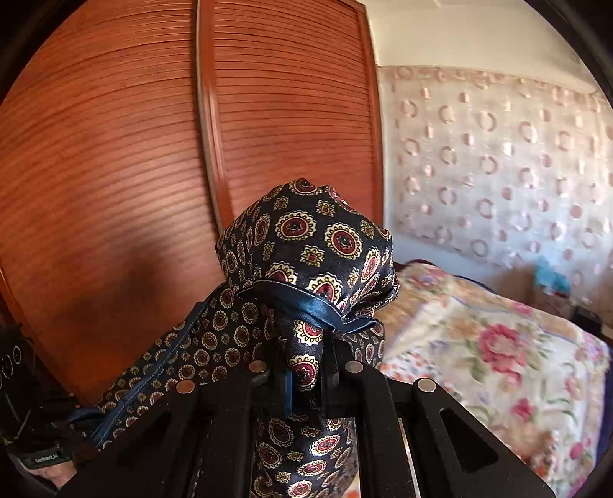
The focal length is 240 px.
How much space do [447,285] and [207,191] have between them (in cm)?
120.6

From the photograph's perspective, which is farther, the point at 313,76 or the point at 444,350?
the point at 444,350

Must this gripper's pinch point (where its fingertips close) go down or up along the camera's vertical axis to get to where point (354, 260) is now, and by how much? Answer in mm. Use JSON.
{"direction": "up", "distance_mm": 37}

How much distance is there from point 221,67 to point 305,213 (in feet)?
1.884

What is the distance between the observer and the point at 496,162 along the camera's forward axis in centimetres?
119.8

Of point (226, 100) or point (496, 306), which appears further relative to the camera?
point (496, 306)

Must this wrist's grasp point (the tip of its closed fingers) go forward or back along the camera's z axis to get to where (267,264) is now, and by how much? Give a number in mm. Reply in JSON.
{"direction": "back", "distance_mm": 34}

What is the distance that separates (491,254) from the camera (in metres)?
1.464

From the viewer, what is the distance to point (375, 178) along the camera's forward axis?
3.185ft

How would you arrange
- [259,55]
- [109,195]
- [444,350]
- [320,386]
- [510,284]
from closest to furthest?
[320,386] → [109,195] → [259,55] → [444,350] → [510,284]

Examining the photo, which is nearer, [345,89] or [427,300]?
[345,89]

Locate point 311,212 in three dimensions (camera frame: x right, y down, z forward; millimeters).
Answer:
(3, -22, 103)

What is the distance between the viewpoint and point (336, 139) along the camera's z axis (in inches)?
29.97

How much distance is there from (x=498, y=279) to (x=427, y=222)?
775mm

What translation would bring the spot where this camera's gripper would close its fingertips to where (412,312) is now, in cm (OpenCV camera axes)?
(47.2, 17.9, 84.0)

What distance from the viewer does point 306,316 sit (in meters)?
0.084

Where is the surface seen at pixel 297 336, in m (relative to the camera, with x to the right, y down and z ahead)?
(-0.002, 0.026, 0.083)

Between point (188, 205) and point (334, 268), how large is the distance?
52.6 centimetres

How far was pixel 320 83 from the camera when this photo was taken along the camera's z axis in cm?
62.6

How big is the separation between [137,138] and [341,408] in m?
0.557

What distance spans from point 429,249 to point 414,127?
3.396 ft

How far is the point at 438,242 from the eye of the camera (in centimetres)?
181.8

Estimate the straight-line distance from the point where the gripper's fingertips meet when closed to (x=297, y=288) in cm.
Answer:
5.2

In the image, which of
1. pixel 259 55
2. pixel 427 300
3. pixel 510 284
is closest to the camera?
pixel 259 55

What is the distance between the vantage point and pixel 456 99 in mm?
1201

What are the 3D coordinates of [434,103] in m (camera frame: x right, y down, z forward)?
(0.986, -1.205, 1.348)

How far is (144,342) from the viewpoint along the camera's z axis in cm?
52.2
